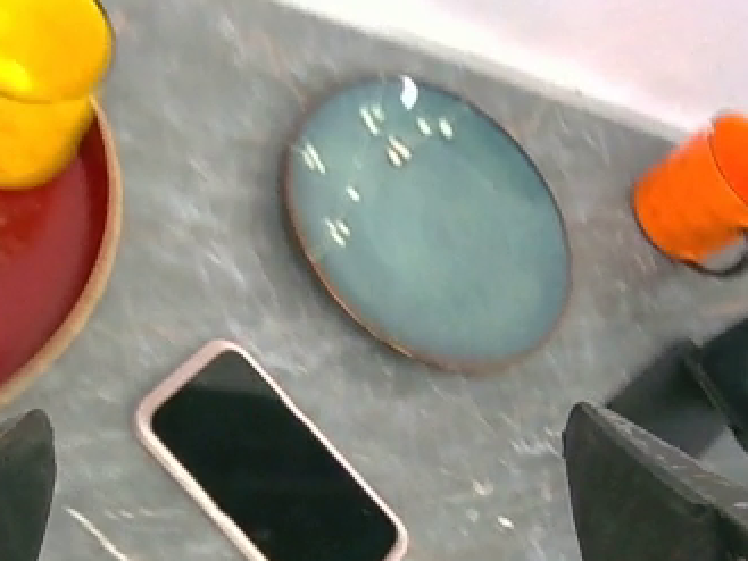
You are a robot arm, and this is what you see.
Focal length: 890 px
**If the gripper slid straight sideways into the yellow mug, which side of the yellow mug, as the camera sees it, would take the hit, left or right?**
right

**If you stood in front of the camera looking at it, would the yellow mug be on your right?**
yes

